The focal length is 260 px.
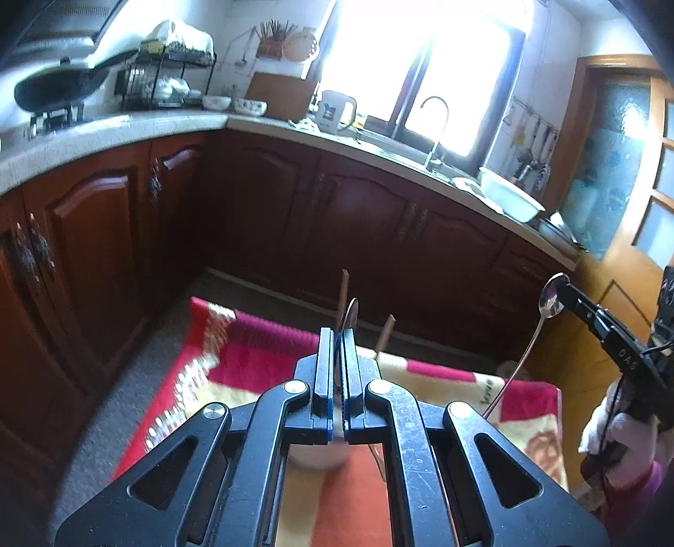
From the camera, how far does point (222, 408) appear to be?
0.209ft

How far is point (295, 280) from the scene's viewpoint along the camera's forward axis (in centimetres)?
117.3

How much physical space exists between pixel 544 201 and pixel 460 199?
0.83 m

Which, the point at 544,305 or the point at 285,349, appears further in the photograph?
the point at 285,349

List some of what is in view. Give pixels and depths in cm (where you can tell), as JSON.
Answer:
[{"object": "white cup", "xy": [320, 457], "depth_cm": 24.4}, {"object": "metal spoon", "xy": [351, 314]}]

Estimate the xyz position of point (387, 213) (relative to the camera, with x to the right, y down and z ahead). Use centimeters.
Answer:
(20.1, -23.7, 94.7)

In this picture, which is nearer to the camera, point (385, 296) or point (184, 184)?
point (184, 184)

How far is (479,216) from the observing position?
88.5 centimetres

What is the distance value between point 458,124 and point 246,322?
1.54m

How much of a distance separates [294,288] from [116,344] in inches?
31.70

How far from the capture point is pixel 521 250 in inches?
36.20

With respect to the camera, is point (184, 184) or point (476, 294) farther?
point (476, 294)

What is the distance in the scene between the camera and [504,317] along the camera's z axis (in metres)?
1.11

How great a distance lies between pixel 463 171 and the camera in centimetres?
133.9

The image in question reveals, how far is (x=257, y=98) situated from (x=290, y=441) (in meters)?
1.60

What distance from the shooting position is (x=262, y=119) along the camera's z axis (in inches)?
35.72

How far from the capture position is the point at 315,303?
1.23 m

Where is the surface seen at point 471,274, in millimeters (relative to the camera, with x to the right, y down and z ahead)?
(600, -8, 1023)
